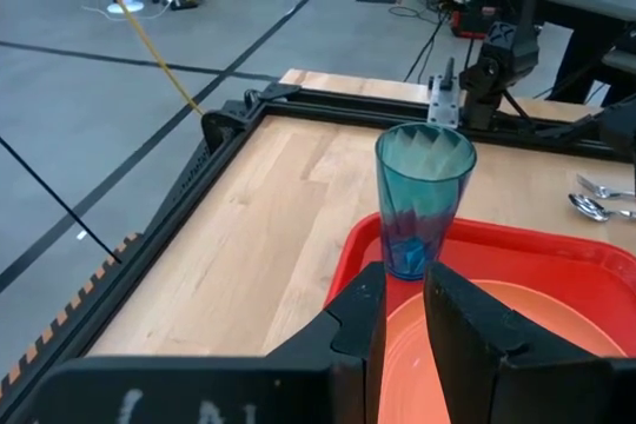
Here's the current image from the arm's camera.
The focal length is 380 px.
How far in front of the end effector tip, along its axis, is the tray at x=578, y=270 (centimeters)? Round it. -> 31
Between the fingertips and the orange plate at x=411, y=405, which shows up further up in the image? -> the fingertips
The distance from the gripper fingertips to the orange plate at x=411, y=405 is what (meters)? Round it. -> 0.27
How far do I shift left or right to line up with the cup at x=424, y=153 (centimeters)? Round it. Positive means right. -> +4
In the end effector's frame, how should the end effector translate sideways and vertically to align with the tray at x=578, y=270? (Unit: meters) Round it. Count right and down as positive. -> [+0.24, +0.16]
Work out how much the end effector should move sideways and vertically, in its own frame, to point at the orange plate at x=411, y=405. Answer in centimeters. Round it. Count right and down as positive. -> [+2, +21]
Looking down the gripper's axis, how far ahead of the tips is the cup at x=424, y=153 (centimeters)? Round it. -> 29
